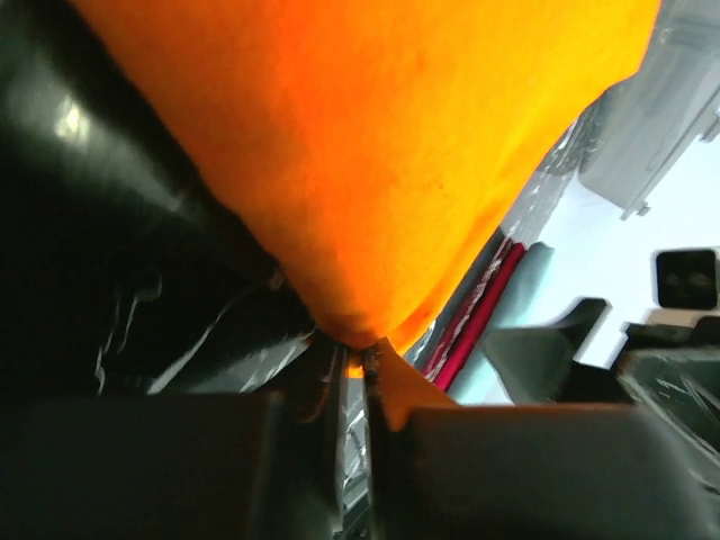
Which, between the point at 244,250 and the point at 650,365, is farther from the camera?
the point at 650,365

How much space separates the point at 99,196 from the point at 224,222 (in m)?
0.03

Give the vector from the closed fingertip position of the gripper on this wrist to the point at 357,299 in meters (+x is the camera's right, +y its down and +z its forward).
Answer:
(0.001, -0.012, -0.029)

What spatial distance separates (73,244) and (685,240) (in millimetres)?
769

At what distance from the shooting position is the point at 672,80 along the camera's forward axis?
0.63 metres

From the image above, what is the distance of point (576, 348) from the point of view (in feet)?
0.97

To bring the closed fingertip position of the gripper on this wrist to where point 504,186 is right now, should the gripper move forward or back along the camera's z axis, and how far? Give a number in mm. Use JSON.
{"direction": "forward", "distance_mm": 29}

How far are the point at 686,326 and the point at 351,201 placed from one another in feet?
0.90

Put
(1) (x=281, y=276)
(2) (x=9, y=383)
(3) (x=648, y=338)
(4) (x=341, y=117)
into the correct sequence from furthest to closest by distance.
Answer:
(3) (x=648, y=338) > (1) (x=281, y=276) > (4) (x=341, y=117) > (2) (x=9, y=383)

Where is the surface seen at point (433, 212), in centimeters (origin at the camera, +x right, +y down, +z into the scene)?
(2.2, -1.9, 13.5)

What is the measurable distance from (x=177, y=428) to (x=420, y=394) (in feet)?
0.19

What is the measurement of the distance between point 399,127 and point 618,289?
669mm

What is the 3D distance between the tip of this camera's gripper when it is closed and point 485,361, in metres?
0.33

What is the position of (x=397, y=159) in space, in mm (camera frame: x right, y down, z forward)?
(9, -28, 106)

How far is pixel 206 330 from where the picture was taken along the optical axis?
0.09 metres

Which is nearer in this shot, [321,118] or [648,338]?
[321,118]

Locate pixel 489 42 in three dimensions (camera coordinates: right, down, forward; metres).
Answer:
(0.033, -0.059, 0.111)

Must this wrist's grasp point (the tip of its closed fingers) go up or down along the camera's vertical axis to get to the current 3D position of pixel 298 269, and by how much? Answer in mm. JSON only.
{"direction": "up", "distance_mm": 20}

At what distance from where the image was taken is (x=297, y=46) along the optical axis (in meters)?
0.07

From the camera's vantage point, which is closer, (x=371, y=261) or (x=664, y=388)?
(x=371, y=261)

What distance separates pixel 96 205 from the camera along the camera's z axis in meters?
0.06

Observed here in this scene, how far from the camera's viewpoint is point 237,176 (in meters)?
0.07

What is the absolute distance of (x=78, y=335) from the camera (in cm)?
6.8

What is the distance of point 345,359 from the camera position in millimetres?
125

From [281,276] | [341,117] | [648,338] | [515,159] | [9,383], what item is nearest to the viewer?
[9,383]

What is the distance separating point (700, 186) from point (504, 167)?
65.1cm

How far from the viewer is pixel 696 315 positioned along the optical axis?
0.29m
